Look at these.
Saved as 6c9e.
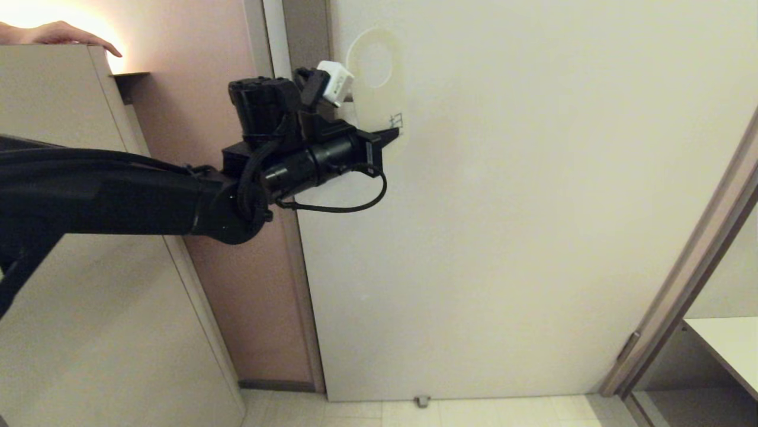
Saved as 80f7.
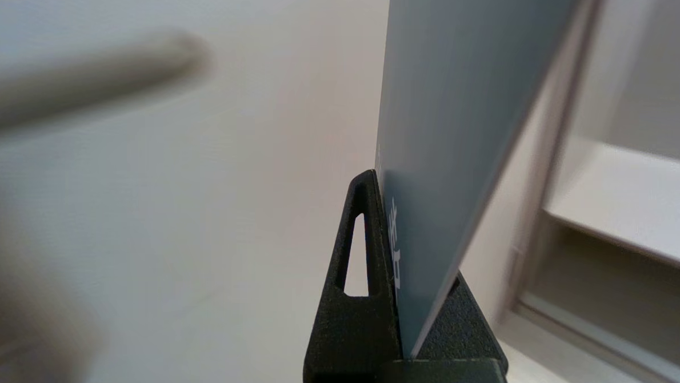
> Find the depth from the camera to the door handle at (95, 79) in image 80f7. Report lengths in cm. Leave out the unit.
16.7
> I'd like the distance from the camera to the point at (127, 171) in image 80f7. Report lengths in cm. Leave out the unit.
19.0
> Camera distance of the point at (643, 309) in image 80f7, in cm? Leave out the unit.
101.5
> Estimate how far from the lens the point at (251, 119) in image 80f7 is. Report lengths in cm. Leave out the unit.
23.7
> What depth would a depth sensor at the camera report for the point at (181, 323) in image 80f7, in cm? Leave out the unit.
24.6
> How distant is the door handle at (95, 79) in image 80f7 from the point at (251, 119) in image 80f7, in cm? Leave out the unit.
8.8
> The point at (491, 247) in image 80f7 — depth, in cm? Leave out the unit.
79.9
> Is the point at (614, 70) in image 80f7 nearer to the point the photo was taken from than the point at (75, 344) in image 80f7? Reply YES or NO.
NO
